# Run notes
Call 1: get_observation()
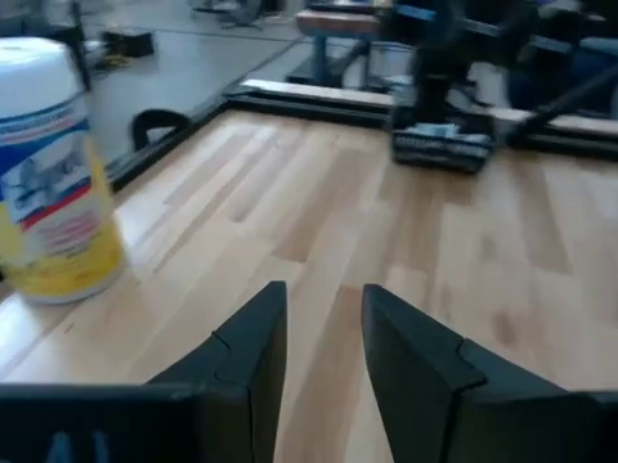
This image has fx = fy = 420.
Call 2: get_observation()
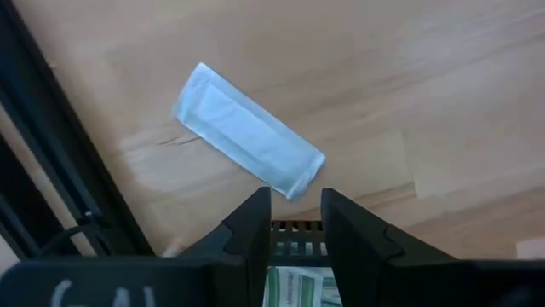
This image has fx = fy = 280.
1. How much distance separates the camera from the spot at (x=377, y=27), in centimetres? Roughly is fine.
14 centimeters
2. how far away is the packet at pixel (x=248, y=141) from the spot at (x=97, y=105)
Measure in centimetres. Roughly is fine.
9 centimeters
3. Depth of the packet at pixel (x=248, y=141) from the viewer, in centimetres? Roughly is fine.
16 centimeters
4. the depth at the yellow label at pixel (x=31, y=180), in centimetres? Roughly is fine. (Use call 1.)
32 centimeters
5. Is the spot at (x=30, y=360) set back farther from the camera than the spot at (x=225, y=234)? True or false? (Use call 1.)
false
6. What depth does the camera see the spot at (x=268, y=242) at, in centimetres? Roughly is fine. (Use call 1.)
48 centimeters
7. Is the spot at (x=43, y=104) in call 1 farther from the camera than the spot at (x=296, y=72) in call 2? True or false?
true
